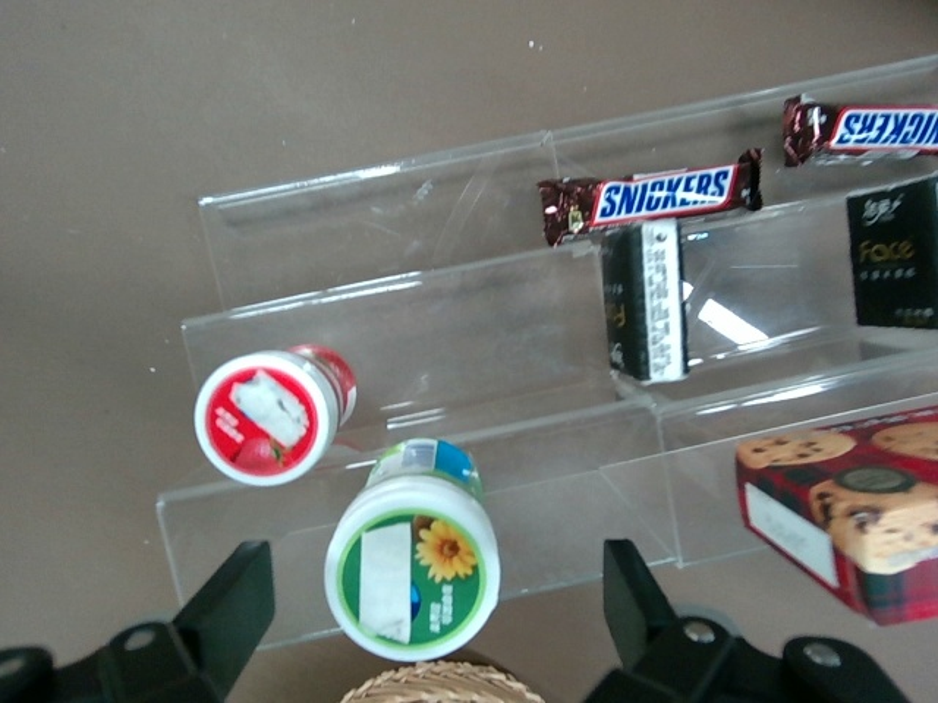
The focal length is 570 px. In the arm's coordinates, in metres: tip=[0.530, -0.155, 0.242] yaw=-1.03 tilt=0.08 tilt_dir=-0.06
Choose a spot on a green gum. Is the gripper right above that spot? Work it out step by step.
Green gum: pixel (411, 567)
Where the gripper would land: (441, 523)
Gap right in the picture ≈ -0.009 m
Gap up in the picture ≈ -0.013 m
Picture right, in the arm's axes = (cos(yaw), sin(yaw)) = (cos(-1.03), sin(-1.03)) = (0.515, -0.857)
Picture up, in the arm's axes = (-sin(yaw), cos(yaw)) = (0.857, 0.515)
Move = gap right * picture right + gap up * picture up = -0.009 * (0.515, -0.857) + (-0.013) * (0.857, 0.515) = (-0.016, 0.001) m
Goal = tip + move = (0.530, -0.155) + (-0.016, 0.001) = (0.514, -0.154) m
Distance to move = sqrt((-0.016)^2 + 0.001^2) = 0.016 m
Lined up (within 0.02 m)? 0.016 < 0.02, so yes
